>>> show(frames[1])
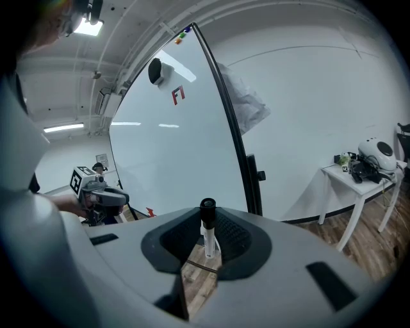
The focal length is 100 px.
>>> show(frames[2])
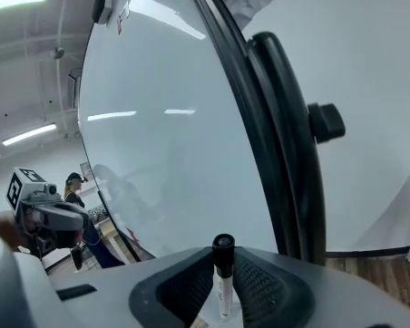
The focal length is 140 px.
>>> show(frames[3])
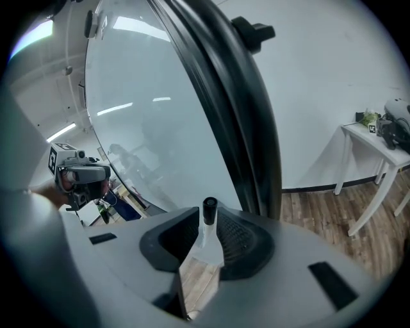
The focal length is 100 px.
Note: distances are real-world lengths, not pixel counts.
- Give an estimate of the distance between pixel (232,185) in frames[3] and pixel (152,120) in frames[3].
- 11.8 cm.
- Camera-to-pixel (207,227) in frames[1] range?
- 10.6 cm.
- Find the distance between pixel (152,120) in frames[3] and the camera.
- 10.3 cm.
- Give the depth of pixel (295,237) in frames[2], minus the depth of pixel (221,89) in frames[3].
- 3.4 cm.
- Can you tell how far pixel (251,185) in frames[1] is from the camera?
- 22.7 cm.
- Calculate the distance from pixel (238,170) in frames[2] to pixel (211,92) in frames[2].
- 6.8 cm.
